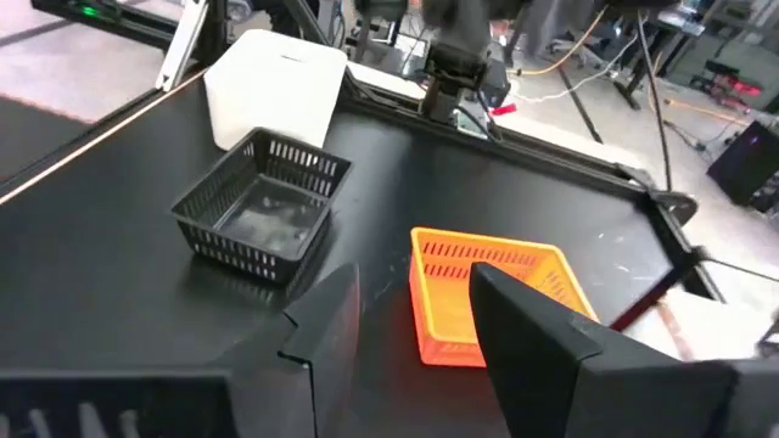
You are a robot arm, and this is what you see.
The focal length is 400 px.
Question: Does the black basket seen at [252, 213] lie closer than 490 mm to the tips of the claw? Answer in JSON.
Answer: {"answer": true}

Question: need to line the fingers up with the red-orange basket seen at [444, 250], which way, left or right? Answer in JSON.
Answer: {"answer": "right"}

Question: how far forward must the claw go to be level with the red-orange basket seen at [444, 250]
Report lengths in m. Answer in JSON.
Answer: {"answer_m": 0.242}

